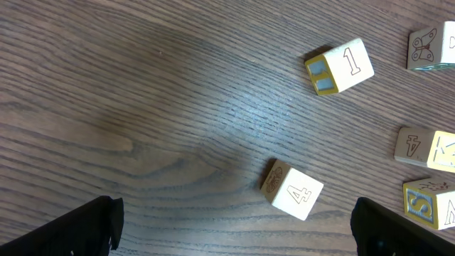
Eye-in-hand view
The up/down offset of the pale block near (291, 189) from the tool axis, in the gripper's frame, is 1.5 inches down.
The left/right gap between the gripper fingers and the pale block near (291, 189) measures 1.8 inches right.
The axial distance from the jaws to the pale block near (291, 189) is 2.2 inches.
